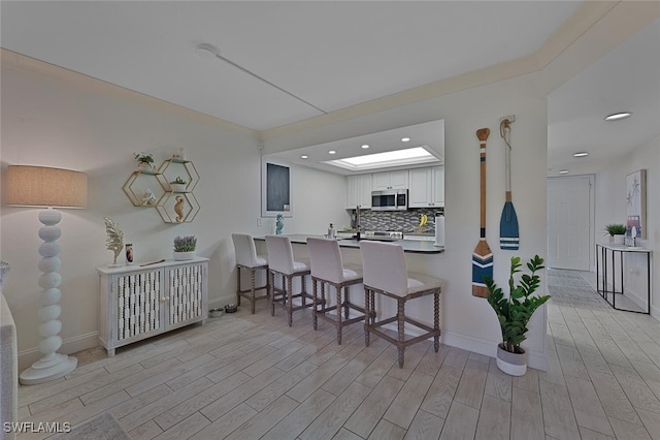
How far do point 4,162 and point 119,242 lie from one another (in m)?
0.96

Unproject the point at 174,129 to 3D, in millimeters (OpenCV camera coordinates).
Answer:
(-1793, -1043, 3191)

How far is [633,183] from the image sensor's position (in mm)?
3811

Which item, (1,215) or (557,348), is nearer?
(1,215)

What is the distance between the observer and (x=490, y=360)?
229cm

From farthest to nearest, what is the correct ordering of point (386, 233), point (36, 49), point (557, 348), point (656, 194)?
point (386, 233)
point (656, 194)
point (557, 348)
point (36, 49)

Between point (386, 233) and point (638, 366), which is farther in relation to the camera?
point (386, 233)

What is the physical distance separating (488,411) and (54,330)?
319 centimetres

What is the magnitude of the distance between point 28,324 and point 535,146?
170 inches

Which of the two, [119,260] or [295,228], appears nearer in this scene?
[119,260]

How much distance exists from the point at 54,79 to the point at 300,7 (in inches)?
90.1

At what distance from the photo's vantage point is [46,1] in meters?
1.61

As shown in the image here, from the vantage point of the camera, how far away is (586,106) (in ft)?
7.45

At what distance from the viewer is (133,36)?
192 cm

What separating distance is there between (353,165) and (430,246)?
9.02ft

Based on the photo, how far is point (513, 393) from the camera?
188cm

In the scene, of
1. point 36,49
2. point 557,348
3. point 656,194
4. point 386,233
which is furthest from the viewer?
point 386,233

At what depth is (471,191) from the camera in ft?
8.03

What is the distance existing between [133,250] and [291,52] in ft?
8.14

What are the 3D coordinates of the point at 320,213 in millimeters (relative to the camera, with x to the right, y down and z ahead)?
(-188, -128, 5289)

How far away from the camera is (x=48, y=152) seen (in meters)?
2.34

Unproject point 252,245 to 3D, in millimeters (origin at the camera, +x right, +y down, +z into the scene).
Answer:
(-964, 313, 3420)

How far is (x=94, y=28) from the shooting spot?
1834 millimetres
